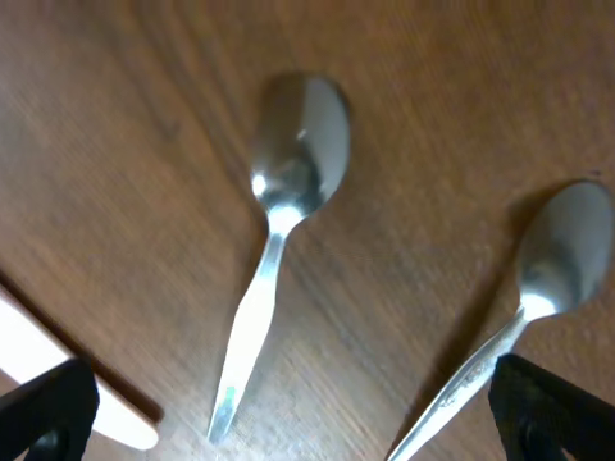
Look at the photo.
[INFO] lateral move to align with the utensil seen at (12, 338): 98 mm left
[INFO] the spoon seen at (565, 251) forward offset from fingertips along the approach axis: 51 mm
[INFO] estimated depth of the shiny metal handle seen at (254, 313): 145 mm
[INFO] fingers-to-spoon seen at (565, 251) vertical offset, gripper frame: 5 mm up
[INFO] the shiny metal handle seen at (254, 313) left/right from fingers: 14 mm left
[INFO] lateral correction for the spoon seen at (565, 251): 91 mm right
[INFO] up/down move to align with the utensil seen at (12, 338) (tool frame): 24 mm down
